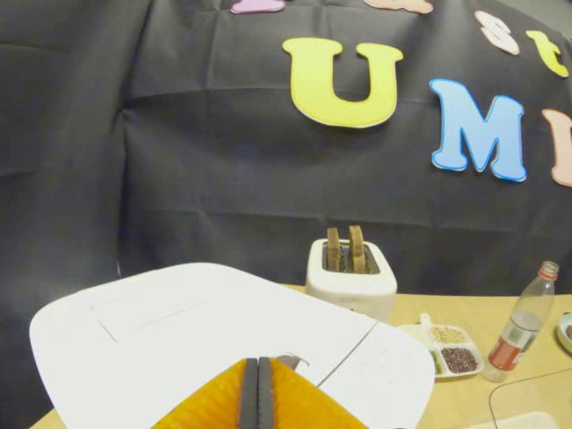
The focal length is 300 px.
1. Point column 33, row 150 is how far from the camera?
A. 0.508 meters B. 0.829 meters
A. 0.508 meters
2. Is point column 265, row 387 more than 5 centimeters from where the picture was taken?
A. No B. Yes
B. Yes
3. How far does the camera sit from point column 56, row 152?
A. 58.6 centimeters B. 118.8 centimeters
A. 58.6 centimeters
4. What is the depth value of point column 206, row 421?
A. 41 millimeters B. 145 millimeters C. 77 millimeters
C. 77 millimeters
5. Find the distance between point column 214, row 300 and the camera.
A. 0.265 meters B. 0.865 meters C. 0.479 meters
A. 0.265 meters
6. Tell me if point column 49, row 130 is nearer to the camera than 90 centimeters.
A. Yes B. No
A. Yes
